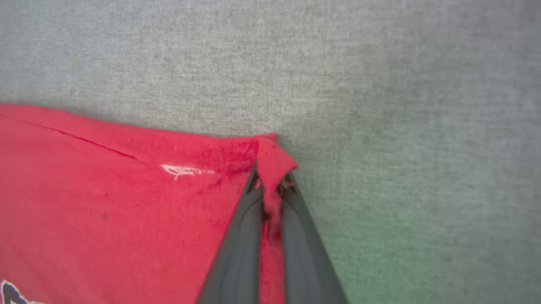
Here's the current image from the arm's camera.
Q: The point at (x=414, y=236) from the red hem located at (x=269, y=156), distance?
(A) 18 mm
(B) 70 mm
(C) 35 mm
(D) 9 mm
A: B
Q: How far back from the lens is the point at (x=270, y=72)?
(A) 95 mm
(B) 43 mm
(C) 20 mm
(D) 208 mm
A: A
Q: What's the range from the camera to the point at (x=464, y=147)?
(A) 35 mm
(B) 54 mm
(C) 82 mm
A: C
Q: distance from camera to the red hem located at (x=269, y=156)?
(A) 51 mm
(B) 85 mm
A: B
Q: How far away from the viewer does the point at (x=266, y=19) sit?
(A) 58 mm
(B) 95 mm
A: B
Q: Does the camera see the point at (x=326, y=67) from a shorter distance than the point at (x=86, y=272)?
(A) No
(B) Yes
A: B
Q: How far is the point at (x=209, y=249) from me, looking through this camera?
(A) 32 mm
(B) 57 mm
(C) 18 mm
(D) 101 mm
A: D
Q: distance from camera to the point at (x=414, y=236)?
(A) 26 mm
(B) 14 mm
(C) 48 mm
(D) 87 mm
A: D
